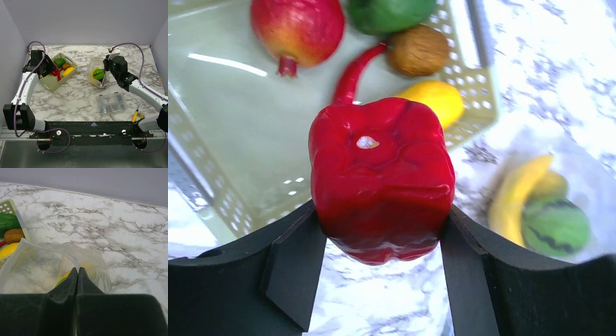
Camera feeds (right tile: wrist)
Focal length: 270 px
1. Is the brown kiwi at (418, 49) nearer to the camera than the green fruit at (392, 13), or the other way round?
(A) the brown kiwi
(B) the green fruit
B
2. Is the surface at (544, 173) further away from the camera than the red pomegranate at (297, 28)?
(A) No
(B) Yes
B
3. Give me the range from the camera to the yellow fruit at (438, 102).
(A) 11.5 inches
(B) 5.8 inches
A
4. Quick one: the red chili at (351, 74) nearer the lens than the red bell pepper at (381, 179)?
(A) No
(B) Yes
A
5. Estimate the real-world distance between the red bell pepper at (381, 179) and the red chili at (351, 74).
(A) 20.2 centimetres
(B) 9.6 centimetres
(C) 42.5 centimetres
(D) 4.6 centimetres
A
